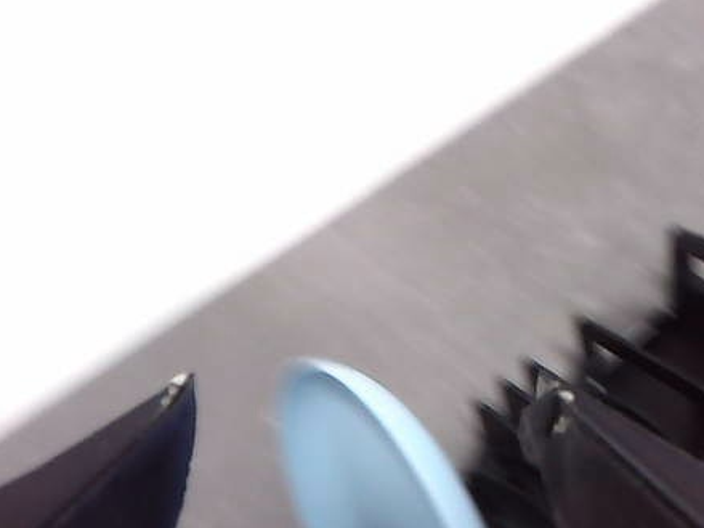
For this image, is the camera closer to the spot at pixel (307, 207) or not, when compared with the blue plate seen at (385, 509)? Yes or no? no
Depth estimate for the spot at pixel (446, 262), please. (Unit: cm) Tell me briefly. 70.8 cm or so.
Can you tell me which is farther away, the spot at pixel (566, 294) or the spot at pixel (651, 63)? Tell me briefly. The spot at pixel (651, 63) sits farther back.
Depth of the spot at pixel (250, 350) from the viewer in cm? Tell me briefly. 70.1 cm or so.
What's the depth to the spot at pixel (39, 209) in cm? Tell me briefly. It's roughly 67.5 cm from the lens.
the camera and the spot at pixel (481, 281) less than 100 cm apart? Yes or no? yes
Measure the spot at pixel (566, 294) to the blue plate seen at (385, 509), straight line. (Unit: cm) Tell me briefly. I get 28.8 cm.
